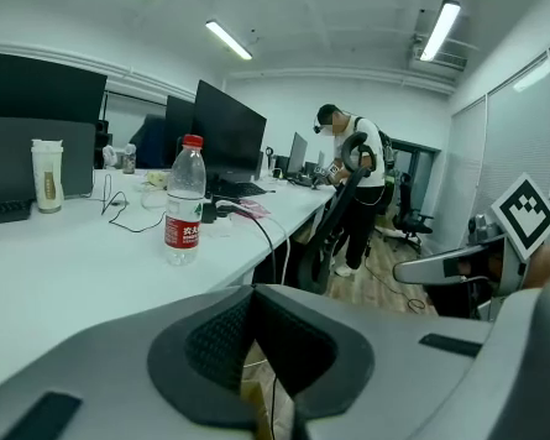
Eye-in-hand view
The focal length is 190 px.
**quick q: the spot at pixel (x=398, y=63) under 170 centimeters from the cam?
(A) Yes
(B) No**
B

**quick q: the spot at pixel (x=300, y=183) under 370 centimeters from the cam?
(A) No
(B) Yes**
B

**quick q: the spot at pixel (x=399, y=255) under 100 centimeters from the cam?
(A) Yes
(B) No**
B

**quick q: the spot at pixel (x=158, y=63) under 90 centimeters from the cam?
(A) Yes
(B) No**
B

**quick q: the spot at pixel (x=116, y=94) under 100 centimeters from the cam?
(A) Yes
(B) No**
B

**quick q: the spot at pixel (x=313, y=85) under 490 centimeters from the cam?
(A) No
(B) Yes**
B

